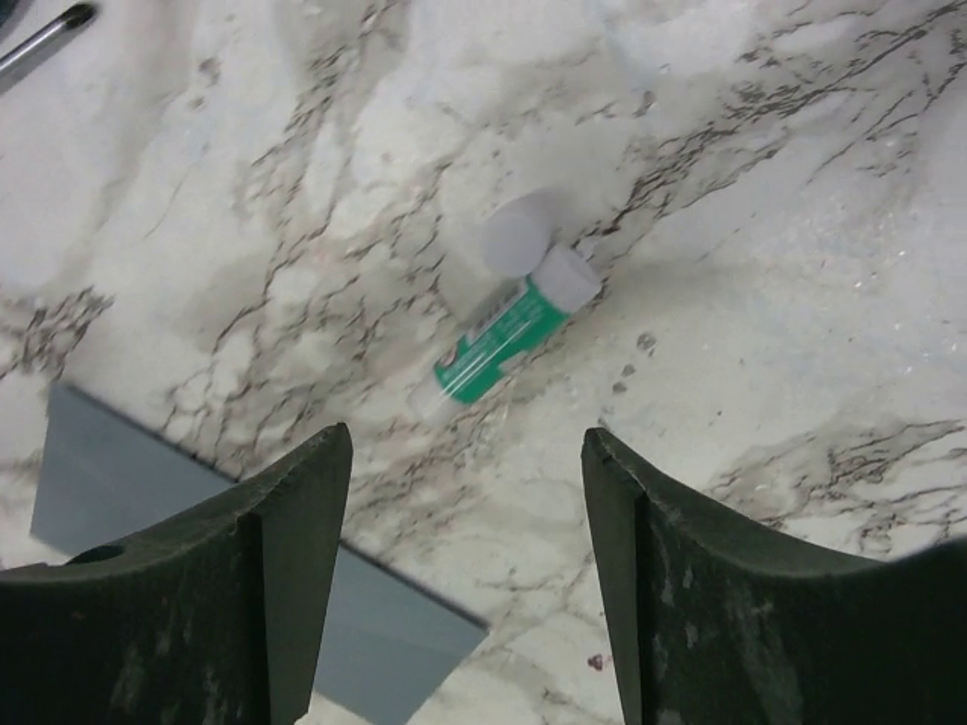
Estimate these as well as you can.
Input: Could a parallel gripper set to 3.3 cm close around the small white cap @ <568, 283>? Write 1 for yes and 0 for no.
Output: 1
